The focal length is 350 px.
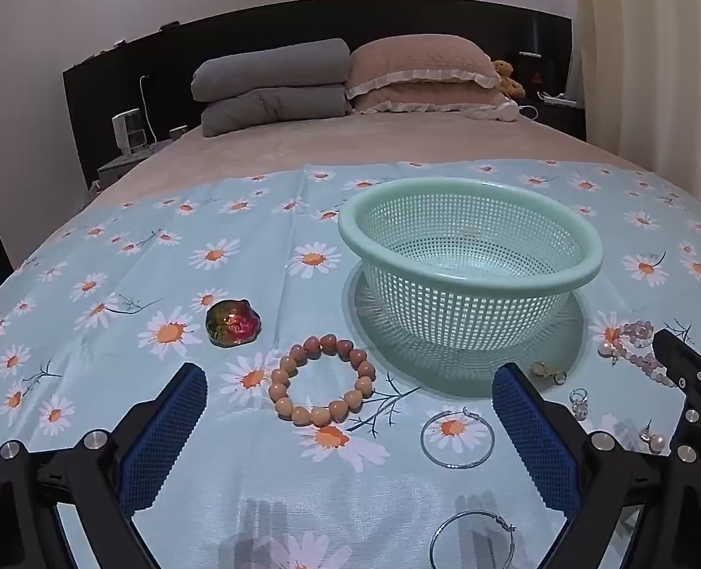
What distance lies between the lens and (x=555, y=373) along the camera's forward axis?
0.223 meters

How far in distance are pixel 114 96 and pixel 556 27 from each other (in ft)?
8.337

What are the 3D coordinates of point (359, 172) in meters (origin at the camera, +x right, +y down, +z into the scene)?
(0.015, -0.195, 0.593)

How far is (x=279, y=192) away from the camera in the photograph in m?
0.534

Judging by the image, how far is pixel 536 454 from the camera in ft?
0.245

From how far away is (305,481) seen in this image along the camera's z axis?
17.2 cm

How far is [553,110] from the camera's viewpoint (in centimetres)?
136.7

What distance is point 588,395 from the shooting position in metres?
0.200

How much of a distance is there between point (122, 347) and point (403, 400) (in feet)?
0.787

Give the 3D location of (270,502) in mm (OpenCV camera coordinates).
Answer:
(-42, 118, 161)

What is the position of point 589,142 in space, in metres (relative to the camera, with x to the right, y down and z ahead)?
(1.183, -0.682, 1.345)

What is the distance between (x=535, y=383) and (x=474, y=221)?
18.4 centimetres

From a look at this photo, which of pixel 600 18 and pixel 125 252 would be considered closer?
pixel 125 252

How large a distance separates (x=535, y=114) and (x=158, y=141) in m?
1.815

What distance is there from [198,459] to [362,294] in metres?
0.188

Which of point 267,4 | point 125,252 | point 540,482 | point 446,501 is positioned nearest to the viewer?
point 540,482

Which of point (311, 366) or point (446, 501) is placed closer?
point (446, 501)

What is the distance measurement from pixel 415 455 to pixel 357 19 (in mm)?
1805

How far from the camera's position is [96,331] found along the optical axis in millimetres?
271

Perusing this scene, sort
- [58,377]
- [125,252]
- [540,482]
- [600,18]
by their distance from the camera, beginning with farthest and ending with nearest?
[600,18] > [125,252] > [58,377] > [540,482]

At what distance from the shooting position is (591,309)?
0.267 meters

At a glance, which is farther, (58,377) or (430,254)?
(430,254)

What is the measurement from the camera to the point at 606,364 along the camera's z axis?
0.719 feet
